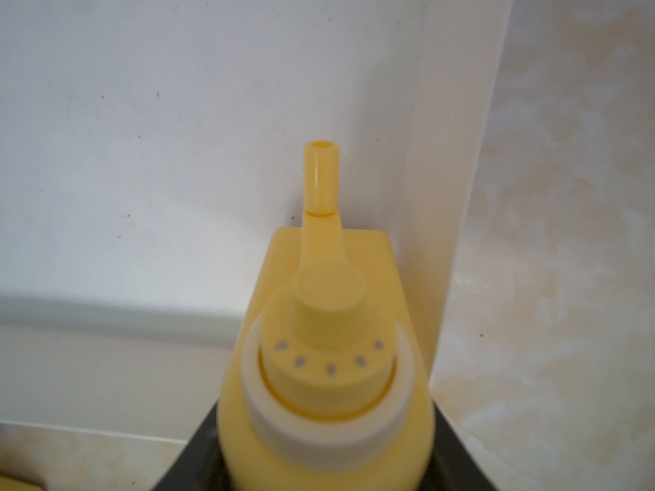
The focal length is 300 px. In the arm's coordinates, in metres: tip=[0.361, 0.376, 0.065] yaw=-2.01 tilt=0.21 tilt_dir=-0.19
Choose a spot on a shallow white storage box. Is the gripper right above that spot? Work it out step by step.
Shallow white storage box: pixel (111, 108)
Going straight down, the gripper lands at: (327, 311)
Offset right in the picture ~ -0.091 m
Offset up in the picture ~ 0.085 m
Picture right, in the arm's axes = (cos(yaw), sin(yaw)) = (cos(-2.01), sin(-2.01)) = (-0.425, -0.905)
Picture up, in the arm's axes = (-sin(yaw), cos(yaw)) = (0.905, -0.425)
Move = offset right * picture right + offset up * picture up = -0.091 * (-0.425, -0.905) + 0.085 * (0.905, -0.425) = (0.116, 0.046) m
New position = tip + move = (0.361, 0.376) + (0.116, 0.046) = (0.477, 0.422) m
Distance to move = sqrt(0.116**2 + 0.046**2) = 0.125 m
Lined up (within 0.02 m)? 0.125 >= 0.02, so no
